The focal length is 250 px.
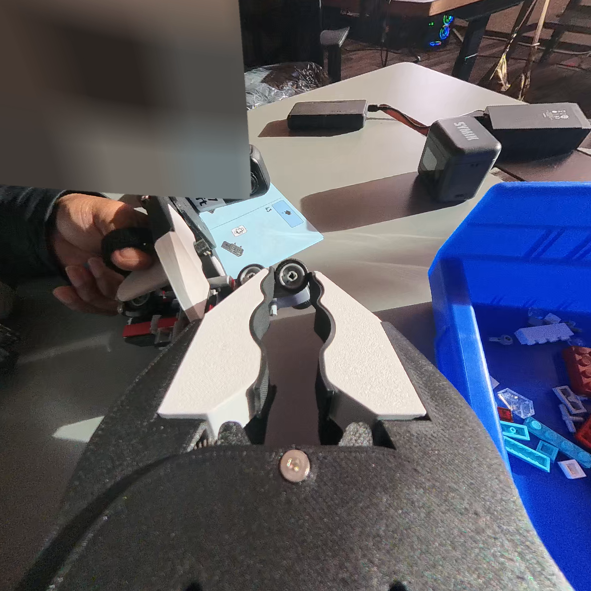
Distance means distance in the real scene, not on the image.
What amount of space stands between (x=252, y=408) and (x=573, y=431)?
0.204 metres

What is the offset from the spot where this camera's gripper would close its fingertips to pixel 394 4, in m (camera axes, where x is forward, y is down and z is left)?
(0.689, -0.975, -0.338)

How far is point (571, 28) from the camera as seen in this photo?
6.279ft

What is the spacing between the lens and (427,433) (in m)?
0.061

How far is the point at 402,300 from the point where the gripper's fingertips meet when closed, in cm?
12.2

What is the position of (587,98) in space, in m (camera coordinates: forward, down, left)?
(1.948, -1.549, -2.294)

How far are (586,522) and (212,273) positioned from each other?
0.280 meters

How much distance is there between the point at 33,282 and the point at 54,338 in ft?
0.345

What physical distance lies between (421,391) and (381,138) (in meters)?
0.423

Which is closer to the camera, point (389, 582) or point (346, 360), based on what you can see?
point (389, 582)

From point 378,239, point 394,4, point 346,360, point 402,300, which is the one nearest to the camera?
point 346,360

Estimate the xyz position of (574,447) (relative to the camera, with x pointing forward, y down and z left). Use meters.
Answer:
(0.146, 0.089, -0.164)

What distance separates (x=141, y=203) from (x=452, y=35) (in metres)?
4.801

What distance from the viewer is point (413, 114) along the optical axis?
1.352ft

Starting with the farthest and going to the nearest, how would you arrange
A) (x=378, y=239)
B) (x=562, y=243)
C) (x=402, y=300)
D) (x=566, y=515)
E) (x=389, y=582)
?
(x=378, y=239) → (x=402, y=300) → (x=562, y=243) → (x=566, y=515) → (x=389, y=582)

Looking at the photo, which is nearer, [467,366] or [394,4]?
[467,366]

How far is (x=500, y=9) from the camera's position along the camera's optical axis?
0.905 metres

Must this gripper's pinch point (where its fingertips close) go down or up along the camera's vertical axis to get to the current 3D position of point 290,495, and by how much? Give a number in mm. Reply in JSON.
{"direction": "down", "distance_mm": 52}

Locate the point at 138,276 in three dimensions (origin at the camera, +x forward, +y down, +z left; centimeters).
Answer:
(16.7, -1.3, 10.6)

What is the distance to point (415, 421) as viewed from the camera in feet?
0.208

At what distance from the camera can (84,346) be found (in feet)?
0.776

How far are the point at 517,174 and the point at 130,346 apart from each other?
1.547ft

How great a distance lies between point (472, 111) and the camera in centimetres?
39.4

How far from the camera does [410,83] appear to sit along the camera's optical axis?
483 millimetres

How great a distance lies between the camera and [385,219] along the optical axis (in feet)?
0.929

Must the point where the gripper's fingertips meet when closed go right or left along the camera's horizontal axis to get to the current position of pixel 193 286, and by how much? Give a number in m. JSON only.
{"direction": "left", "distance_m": 0.059}

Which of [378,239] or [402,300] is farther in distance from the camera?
[378,239]
